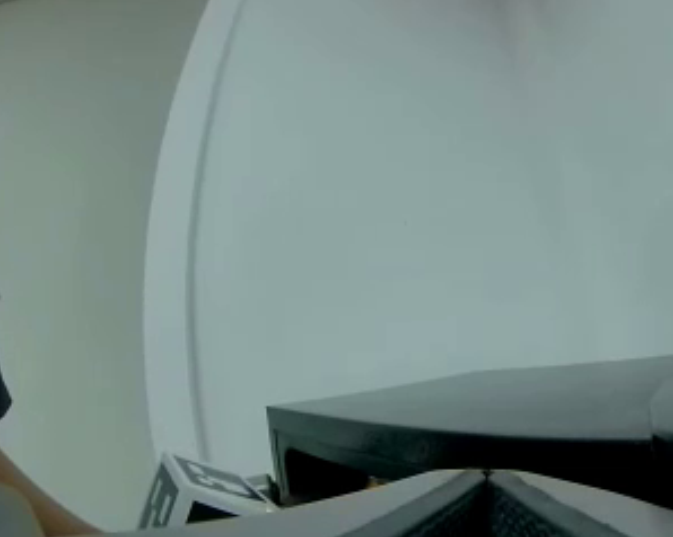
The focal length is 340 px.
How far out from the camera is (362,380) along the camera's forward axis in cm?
74.0

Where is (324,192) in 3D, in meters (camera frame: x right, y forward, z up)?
(-0.033, 0.851, 0.179)

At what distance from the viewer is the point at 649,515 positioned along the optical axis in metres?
0.05

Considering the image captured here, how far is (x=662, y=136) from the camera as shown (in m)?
0.53

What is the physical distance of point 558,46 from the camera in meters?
0.85

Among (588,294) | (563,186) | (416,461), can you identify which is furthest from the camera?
(563,186)

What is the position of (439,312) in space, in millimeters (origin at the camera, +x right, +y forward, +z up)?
(238, 789, -104)

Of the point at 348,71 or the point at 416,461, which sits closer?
the point at 416,461

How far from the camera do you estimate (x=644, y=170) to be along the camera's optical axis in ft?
1.90

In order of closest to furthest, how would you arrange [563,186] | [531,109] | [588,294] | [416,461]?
[416,461] → [588,294] → [563,186] → [531,109]

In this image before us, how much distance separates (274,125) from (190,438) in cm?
72.9

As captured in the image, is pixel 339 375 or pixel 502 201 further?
pixel 502 201

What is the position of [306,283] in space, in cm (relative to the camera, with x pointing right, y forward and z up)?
(-6.7, 79.2, -3.2)

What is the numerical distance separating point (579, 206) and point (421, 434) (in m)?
0.92

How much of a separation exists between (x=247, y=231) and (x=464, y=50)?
91.1 centimetres

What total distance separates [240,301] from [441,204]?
0.53m

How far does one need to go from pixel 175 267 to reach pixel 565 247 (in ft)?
3.21

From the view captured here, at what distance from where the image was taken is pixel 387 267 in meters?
0.81

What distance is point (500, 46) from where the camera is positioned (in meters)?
1.07

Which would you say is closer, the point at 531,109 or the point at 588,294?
the point at 588,294

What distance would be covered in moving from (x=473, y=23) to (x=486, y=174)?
674 mm

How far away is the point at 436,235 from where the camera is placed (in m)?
0.84

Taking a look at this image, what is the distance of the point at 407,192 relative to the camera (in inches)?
34.18
